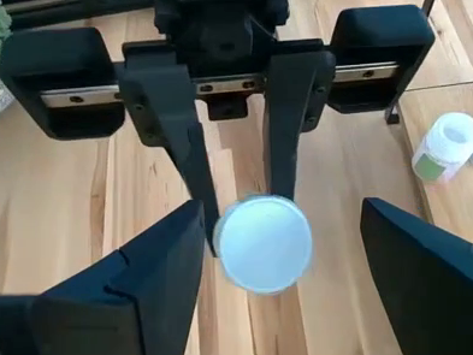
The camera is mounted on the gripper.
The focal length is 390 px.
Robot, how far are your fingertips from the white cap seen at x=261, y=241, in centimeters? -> approx. 1.7 cm
